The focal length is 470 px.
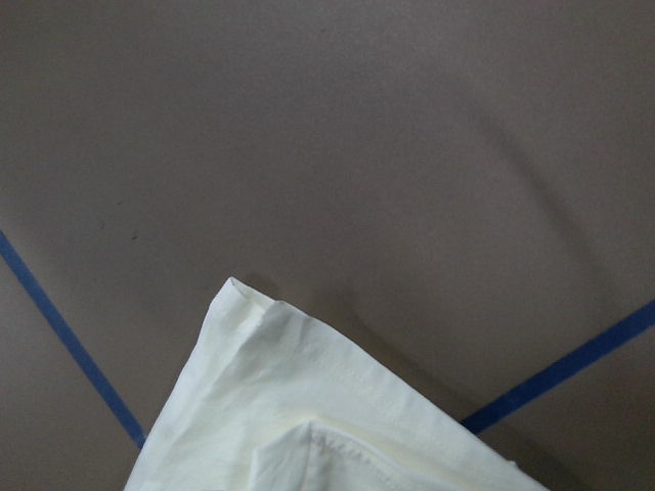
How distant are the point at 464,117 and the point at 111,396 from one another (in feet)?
0.826

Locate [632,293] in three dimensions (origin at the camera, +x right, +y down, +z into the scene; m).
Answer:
(0.140, 0.023, 0.217)

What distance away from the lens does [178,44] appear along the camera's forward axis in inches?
9.97

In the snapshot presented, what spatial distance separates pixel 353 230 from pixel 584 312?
11.6 cm

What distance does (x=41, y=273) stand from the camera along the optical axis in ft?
0.929

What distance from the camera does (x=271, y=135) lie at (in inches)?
9.72

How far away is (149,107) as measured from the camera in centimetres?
26.0

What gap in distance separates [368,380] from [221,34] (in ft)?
0.638

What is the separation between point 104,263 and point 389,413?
18.0cm

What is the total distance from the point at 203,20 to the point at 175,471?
244mm

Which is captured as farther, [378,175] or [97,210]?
[97,210]

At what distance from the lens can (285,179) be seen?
24.7cm

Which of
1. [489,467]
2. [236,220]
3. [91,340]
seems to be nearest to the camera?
[489,467]

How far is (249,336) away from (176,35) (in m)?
0.165

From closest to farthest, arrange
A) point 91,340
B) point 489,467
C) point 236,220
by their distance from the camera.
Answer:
1. point 489,467
2. point 236,220
3. point 91,340

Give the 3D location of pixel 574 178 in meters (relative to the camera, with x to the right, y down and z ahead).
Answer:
(0.113, -0.030, 0.218)

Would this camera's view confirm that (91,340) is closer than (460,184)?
No

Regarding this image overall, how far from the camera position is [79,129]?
27.0cm

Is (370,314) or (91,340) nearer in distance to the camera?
(370,314)

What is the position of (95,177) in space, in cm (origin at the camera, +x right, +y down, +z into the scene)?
(-13.3, -3.8, 27.0)

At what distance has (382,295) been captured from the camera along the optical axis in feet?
0.792

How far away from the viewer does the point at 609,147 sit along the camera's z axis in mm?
214

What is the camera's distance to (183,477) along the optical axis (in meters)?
0.259
